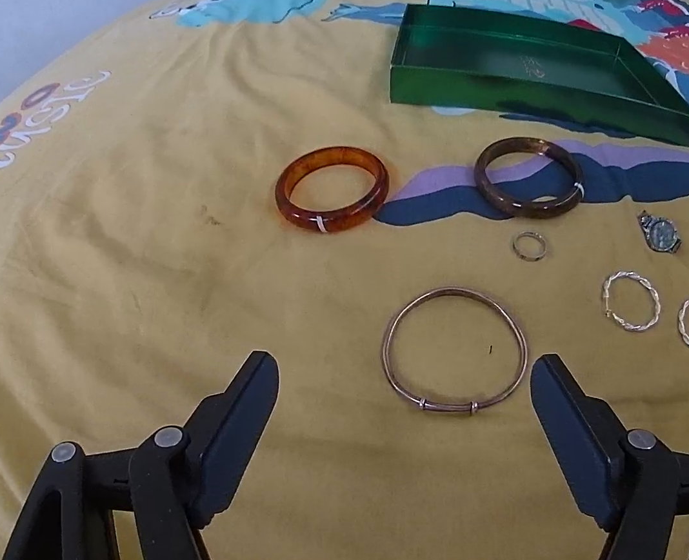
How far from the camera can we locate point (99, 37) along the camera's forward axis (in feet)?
2.171

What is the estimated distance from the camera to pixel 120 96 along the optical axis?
1.300 feet

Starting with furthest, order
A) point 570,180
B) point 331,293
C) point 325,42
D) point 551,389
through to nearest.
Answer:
point 325,42 → point 570,180 → point 331,293 → point 551,389

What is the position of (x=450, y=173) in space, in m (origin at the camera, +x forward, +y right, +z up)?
(0.255, 0.071, 0.072)

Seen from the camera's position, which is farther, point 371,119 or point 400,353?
point 371,119

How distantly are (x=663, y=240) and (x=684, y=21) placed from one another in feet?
2.128

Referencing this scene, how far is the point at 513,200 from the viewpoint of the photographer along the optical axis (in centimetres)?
22.5

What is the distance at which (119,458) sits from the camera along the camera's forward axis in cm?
7.4

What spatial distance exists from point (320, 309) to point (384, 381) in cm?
5.1

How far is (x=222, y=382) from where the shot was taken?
183 millimetres

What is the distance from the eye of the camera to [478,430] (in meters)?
0.160

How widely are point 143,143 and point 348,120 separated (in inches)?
7.42

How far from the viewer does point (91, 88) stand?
438mm

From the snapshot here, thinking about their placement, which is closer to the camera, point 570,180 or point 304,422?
point 304,422

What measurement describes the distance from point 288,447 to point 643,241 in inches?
9.62

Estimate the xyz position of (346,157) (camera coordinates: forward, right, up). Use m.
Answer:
(0.273, 0.000, 0.086)

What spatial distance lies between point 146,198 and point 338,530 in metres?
0.247

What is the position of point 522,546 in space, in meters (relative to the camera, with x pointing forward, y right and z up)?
(0.124, 0.067, -0.112)

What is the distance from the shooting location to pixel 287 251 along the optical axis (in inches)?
9.09

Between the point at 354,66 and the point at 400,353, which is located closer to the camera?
the point at 400,353

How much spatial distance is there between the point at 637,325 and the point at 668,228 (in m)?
0.092

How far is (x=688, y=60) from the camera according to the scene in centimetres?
35.1

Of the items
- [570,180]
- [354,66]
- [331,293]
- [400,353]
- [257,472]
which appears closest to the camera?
[257,472]
